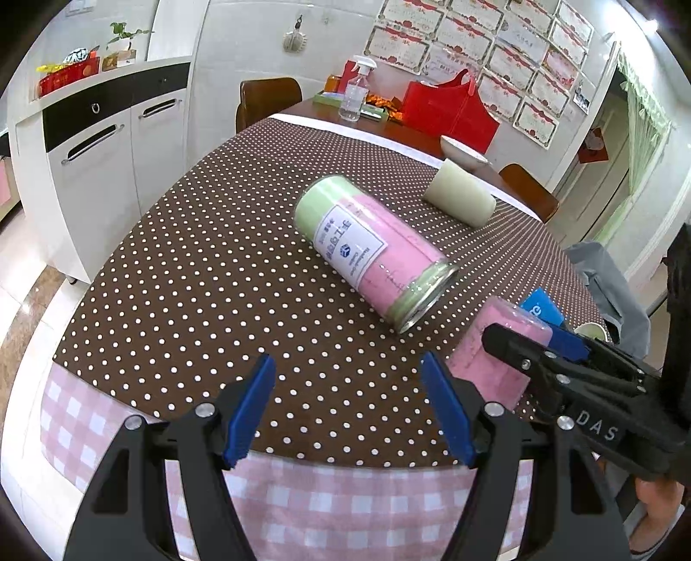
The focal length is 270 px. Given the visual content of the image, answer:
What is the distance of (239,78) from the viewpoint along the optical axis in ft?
3.008

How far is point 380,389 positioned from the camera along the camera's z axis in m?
0.173

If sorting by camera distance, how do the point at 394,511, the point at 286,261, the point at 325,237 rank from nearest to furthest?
the point at 394,511
the point at 325,237
the point at 286,261

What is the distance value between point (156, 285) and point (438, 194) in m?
0.373

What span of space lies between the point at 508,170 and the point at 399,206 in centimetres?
108.2

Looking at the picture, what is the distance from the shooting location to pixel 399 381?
0.181 metres

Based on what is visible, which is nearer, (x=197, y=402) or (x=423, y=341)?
(x=197, y=402)

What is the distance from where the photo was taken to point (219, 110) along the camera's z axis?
1.028 meters

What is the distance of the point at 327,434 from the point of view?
0.139m

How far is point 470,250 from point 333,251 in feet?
0.783

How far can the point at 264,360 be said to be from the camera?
0.352 feet

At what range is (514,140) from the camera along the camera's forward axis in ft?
3.450

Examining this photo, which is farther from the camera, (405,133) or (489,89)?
(489,89)

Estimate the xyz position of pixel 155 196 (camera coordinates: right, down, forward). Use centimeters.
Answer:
(-97.7, -46.8, 103.1)

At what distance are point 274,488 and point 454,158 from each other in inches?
32.88

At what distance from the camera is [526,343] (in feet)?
0.377

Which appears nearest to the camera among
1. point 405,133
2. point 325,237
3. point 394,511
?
point 394,511

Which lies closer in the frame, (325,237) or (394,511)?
(394,511)

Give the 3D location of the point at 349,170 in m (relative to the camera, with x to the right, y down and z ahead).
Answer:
(0.002, -0.188, 0.397)

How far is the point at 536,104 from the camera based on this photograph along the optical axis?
86.5 cm

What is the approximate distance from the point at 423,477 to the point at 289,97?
3.473ft

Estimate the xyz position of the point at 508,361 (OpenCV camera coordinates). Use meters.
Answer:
(0.086, 0.039, 0.119)

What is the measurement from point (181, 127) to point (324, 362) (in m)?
1.497
